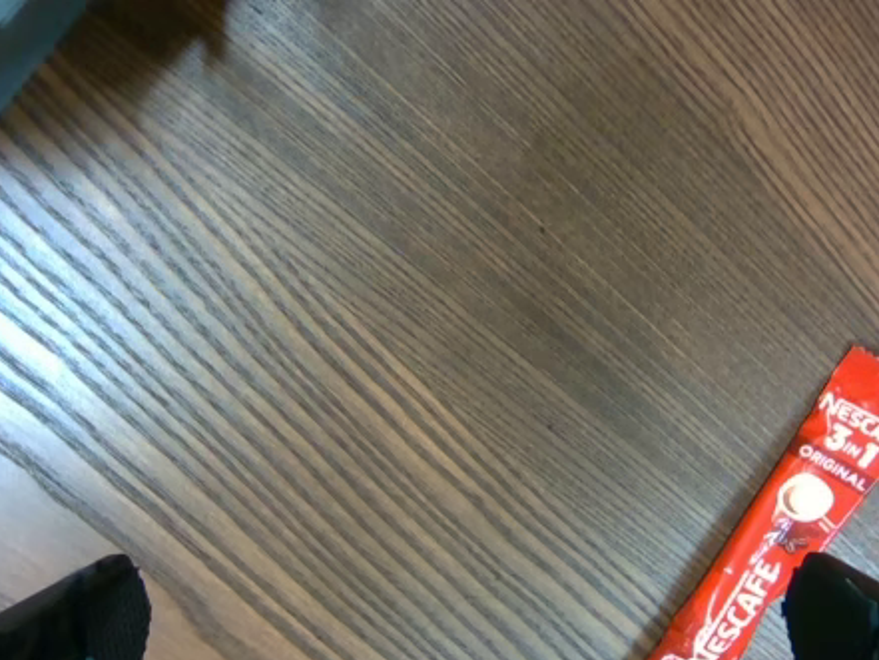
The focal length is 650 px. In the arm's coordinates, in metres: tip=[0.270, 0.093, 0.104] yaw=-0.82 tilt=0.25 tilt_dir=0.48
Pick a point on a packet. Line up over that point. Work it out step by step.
Packet: at (878, 405)
Going straight down, the gripper lands at: (443, 382)
Gap right in the picture ~ 0.145 m
Gap up in the picture ~ -0.006 m
Picture right, in the arm's axes = (cos(yaw), sin(yaw)) = (cos(-0.82), sin(-0.82)) = (0.682, -0.731)
Picture up, in the arm's axes = (-sin(yaw), cos(yaw)) = (0.731, 0.682)
Move = gap right * picture right + gap up * picture up = 0.145 * (0.682, -0.731) + (-0.006) * (0.731, 0.682) = (0.095, -0.110) m
Target = tip + move = (0.270, 0.093) + (0.095, -0.110) = (0.365, -0.017) m
Distance to move = sqrt(0.095**2 + (-0.110)**2) = 0.145 m
Lined up to begin with (within 0.02 m)? 0.145 >= 0.02, so no
